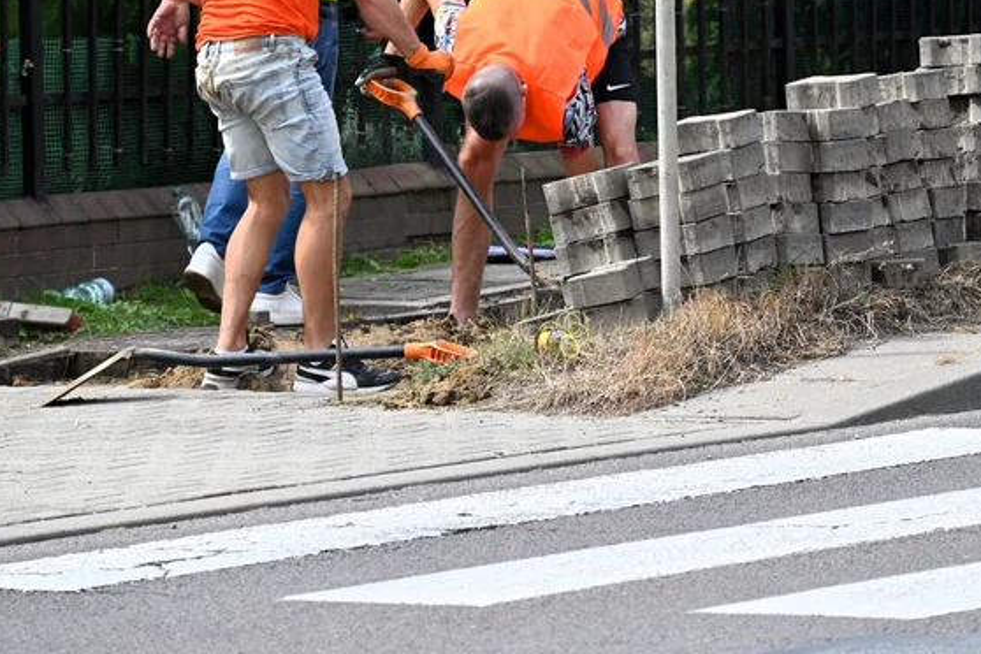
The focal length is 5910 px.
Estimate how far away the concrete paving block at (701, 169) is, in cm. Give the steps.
Endpoints: (679, 172), (730, 172)
Physical size: about 16.3 cm
Size in the image = 730 - 679 = 51 px
Depth = focal length * physical size / size in the image = 5910 * 16.3 / 51 = 1888.9 cm
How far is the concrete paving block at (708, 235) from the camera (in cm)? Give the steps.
Endpoints: (681, 241), (734, 230)
Physical size: about 17.4 cm
Size in the image = sqrt((734 - 681)^2 + (241 - 230)^2) = 54 px
Depth = focal length * physical size / size in the image = 5910 * 17.4 / 54 = 1904.3 cm
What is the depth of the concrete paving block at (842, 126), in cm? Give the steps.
Endpoints: (808, 126), (877, 121)
Physical size: about 23.5 cm
Size in the image = sqrt((877 - 808)^2 + (126 - 121)^2) = 69 px
Depth = focal length * physical size / size in the image = 5910 * 23.5 / 69 = 2012.8 cm
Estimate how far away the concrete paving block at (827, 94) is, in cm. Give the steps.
Endpoints: (785, 95), (879, 89)
Physical size: about 32.1 cm
Size in the image = sqrt((879 - 785)^2 + (95 - 89)^2) = 94 px
Depth = focal length * physical size / size in the image = 5910 * 32.1 / 94 = 2018.2 cm
